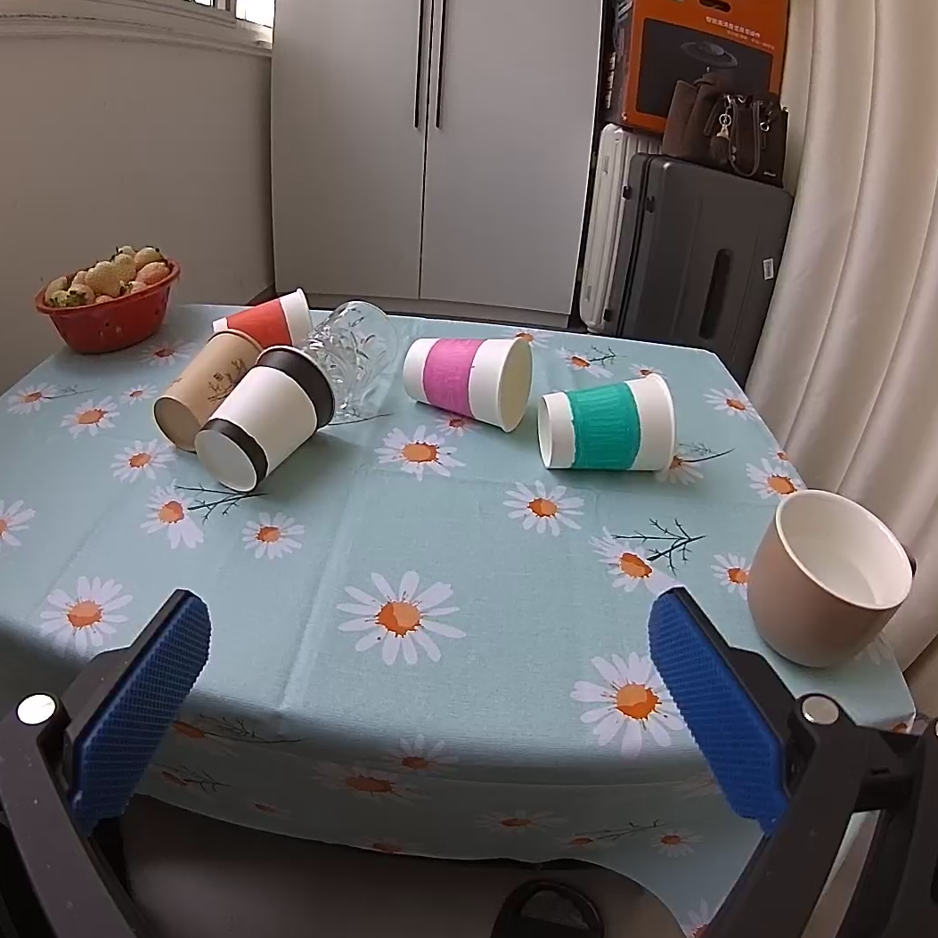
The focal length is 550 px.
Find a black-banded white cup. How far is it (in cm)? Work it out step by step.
Position in the image: (281, 403)
Edge pixels: (210, 472), (317, 365)
Size in pixels = √((317 - 210)² + (472 - 365)²) = 151 px
Actual size ≈ 10.8 cm
Distance = focal length · actual size / size in pixels = 550 · 10.8 / 151 = 39.3 cm
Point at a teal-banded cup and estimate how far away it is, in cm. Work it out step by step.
Position in the image: (612, 427)
Edge pixels: (602, 387), (611, 469)
Size in pixels = √((611 - 602)² + (469 - 387)²) = 82 px
Actual size ≈ 5.9 cm
Distance = focal length · actual size / size in pixels = 550 · 5.9 / 82 = 39.6 cm
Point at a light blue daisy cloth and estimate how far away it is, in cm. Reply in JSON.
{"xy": [429, 672], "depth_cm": 25.8}
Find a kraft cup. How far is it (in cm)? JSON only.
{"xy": [830, 571], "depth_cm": 26.7}
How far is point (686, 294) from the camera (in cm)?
114.6
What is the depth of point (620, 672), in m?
0.257
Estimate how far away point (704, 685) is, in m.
0.084
